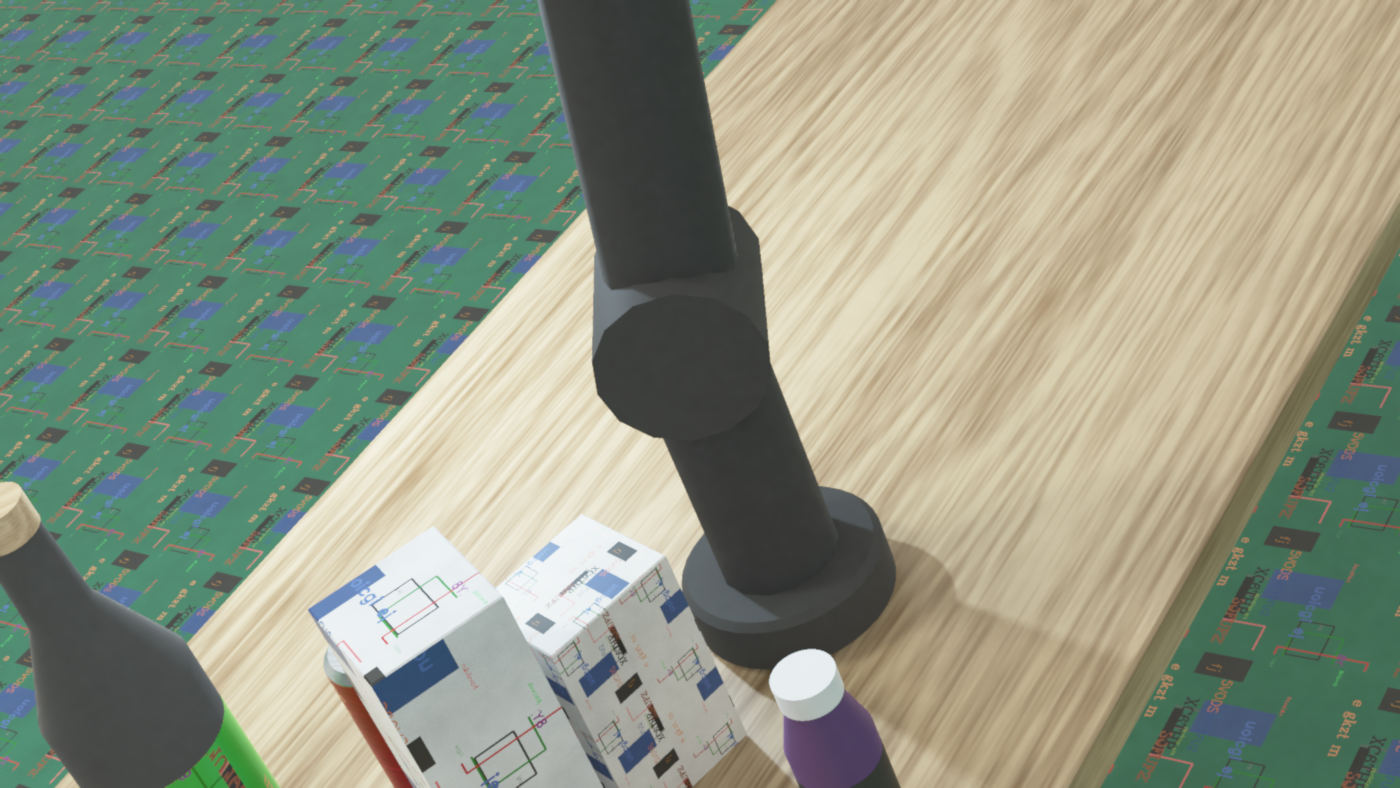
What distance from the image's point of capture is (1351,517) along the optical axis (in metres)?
1.994

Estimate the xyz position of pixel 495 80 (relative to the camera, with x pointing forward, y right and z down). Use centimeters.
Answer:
(326.0, -30.2, -46.3)

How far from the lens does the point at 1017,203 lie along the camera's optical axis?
4.677 ft

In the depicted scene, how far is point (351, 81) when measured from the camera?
3.422 metres

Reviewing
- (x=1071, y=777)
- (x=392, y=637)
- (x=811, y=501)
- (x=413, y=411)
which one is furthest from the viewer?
(x=413, y=411)

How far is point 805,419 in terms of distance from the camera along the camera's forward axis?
1320 mm

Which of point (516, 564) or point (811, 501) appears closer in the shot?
point (811, 501)

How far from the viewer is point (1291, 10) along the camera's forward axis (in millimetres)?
1499

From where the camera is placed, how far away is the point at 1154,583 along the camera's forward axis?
1119 mm

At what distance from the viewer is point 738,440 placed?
3.587 feet

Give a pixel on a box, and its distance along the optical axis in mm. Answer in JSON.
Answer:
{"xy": [624, 658], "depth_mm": 1057}

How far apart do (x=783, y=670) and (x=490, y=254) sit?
6.400ft

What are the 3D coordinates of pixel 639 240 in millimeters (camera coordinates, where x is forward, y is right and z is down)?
(1023, -28, -71)

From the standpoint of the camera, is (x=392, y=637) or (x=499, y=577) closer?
(x=392, y=637)

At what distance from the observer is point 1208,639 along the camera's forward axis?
1.935 metres

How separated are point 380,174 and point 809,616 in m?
2.118

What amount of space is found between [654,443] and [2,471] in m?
1.727

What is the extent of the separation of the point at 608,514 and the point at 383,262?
1.691 m
